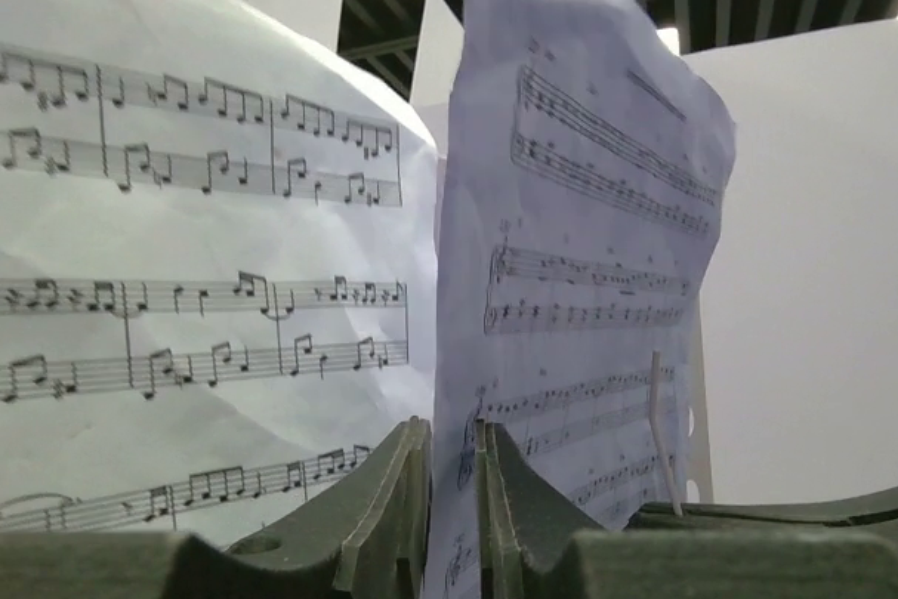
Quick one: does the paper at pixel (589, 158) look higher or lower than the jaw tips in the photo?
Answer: higher
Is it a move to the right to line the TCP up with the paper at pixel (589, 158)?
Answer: yes
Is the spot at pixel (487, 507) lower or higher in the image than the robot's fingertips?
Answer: lower
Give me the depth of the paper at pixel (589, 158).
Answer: roughly 6in
